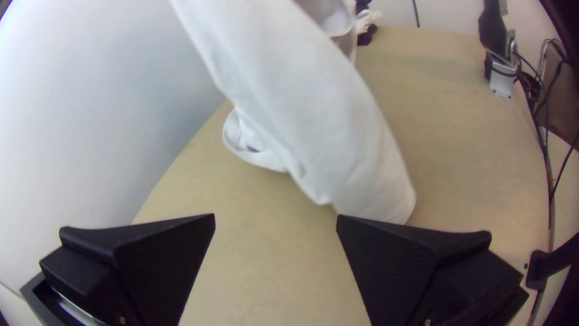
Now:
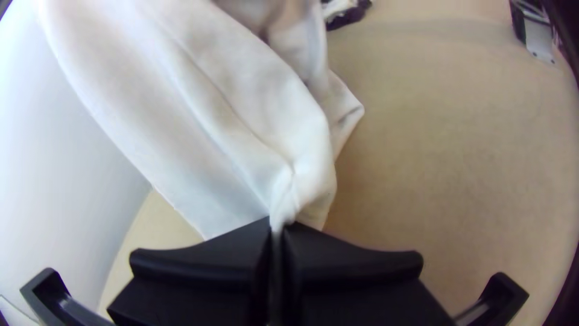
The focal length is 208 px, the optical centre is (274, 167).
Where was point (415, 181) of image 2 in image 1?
[404, 153]
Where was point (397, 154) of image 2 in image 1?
[395, 140]
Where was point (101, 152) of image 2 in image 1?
[125, 119]
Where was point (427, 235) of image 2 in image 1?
[411, 178]
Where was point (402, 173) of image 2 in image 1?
[397, 149]
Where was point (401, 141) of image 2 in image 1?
[397, 133]
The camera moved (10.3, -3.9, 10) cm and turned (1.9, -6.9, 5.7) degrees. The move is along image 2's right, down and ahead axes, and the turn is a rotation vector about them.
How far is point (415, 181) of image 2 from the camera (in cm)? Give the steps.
In image 1: (404, 153)
Lens distortion: too large to triangulate
Depth ≈ 11.8 cm
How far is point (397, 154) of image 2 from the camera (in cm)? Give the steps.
In image 1: (395, 140)
Lens distortion: too large to triangulate
Depth ≈ 13.8 cm
